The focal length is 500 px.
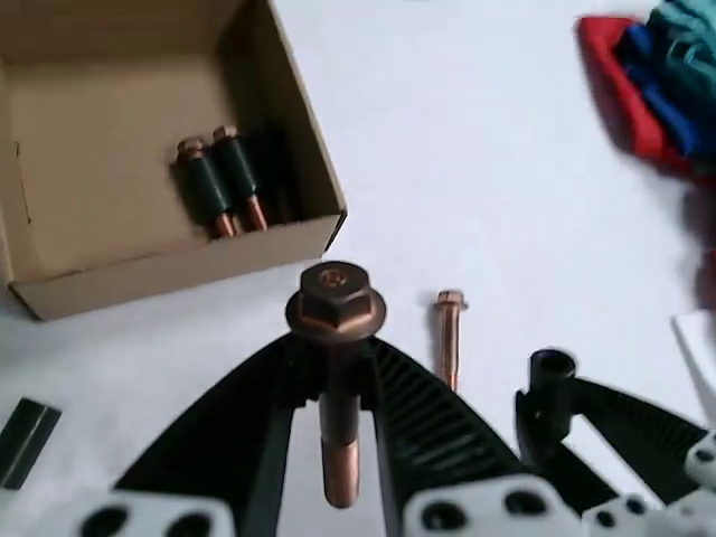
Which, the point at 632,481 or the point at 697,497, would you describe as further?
the point at 632,481

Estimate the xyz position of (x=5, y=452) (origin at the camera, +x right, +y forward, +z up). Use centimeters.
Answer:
(-14.7, 21.0, -7.7)

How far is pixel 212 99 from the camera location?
322mm

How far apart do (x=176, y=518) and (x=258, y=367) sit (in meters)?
0.045

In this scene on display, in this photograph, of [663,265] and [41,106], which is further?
[663,265]

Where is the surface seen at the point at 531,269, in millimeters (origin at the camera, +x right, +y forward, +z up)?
(119, 346, 0)

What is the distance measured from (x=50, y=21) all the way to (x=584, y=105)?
38.5 centimetres

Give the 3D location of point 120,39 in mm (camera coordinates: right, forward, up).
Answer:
(-141, 299, 135)

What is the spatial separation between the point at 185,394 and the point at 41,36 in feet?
0.698

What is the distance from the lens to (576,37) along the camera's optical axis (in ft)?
1.481

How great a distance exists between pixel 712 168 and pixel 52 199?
0.464 metres

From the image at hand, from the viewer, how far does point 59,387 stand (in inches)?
9.45

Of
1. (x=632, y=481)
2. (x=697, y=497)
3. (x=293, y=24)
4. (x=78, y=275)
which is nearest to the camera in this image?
(x=697, y=497)

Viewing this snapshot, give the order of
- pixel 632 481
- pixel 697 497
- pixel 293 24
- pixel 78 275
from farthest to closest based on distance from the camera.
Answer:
pixel 293 24, pixel 632 481, pixel 78 275, pixel 697 497

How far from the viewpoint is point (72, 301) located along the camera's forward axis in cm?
23.9

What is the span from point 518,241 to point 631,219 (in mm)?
106

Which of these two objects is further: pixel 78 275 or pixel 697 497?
pixel 78 275

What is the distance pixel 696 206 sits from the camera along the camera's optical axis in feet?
1.359

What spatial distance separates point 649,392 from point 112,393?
0.323 metres

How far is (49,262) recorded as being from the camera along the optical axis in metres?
0.258

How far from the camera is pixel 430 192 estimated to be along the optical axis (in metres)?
0.347

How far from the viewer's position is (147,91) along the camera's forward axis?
311 millimetres

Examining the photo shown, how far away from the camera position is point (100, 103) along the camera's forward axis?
29.9cm
